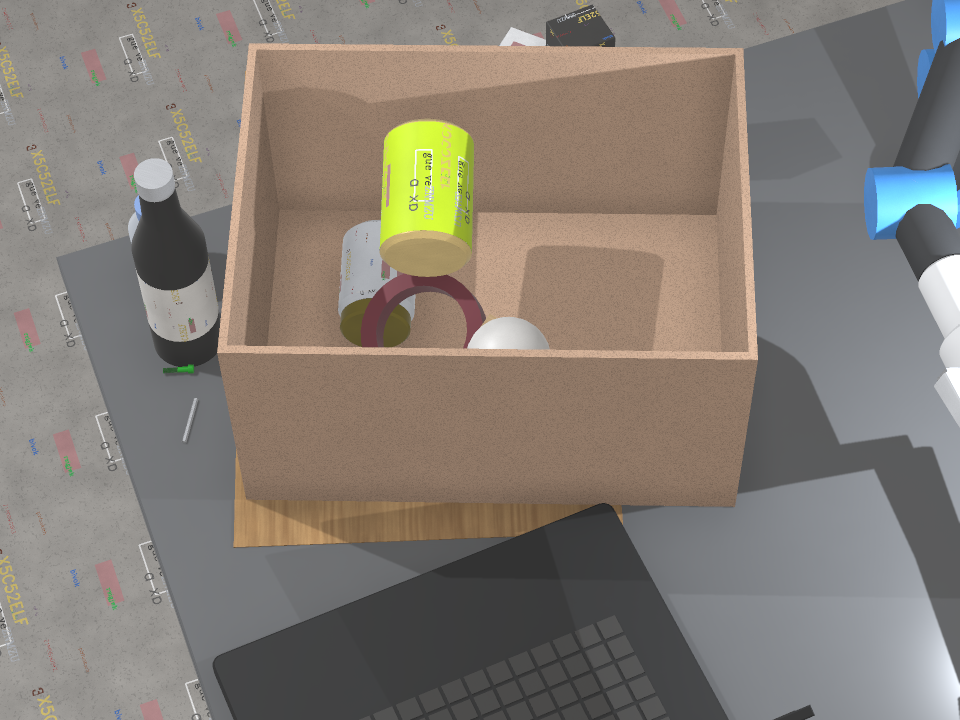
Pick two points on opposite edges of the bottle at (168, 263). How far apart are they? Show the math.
True size: about 5.9 cm
Edge pixels: (136, 271), (207, 254)
Size in pixels = sqrt((207 - 136)^2 + (271 - 254)^2) = 73 px
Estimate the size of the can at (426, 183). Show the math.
True size: about 12.7 cm
Edge pixels: (424, 276), (429, 119)
Size in pixels = sqrt((429 - 424)^2 + (276 - 119)^2) = 157 px
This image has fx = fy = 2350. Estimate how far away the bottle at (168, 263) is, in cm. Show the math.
Depth = focal length * true size / size in pixels = 2350 * 5.9 / 73 = 189.9 cm
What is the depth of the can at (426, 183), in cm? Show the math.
Depth = focal length * true size / size in pixels = 2350 * 12.7 / 157 = 190.1 cm
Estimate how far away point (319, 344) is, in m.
2.003
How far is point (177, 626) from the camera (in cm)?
273.3
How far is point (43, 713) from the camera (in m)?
2.675
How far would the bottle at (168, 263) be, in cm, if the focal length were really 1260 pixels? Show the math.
Depth = focal length * true size / size in pixels = 1260 * 5.9 / 73 = 101.8 cm
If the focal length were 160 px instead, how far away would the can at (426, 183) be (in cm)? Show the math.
Depth = focal length * true size / size in pixels = 160 * 12.7 / 157 = 12.9 cm
